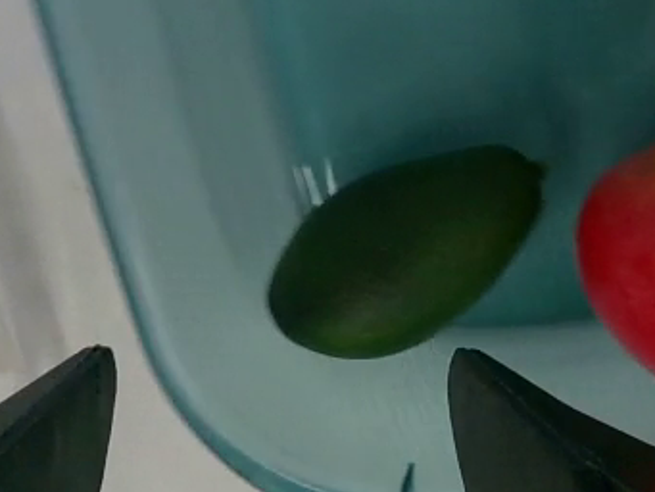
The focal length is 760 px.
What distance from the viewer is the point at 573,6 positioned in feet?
0.831

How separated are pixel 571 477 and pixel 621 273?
128 mm

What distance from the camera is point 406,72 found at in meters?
0.277

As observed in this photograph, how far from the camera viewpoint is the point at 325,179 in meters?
0.297

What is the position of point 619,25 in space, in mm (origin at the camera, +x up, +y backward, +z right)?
(71, -250, 94)

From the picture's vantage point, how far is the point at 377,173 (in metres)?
0.254

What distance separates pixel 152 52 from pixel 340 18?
82mm

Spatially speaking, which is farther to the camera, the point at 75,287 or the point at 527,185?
the point at 75,287

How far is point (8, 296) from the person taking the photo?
1.203 feet

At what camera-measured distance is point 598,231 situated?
0.214m

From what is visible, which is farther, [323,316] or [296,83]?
[296,83]

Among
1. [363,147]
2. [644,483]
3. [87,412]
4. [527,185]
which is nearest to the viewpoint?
[644,483]

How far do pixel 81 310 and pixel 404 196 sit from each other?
0.187m

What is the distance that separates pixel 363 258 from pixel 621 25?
4.45 inches

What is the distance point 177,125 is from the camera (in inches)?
12.31

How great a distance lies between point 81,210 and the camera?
0.339m

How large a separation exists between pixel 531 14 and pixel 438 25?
0.102 ft

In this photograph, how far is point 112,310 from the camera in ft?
1.139

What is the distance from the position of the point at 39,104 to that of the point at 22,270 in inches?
3.23

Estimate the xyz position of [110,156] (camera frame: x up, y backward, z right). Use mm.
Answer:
(28, -230, -67)

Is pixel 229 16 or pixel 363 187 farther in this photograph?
pixel 229 16

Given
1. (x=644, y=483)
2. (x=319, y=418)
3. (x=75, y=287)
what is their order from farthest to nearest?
(x=75, y=287)
(x=319, y=418)
(x=644, y=483)

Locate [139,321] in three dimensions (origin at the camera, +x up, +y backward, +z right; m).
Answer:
(-0.024, -0.239, -0.061)
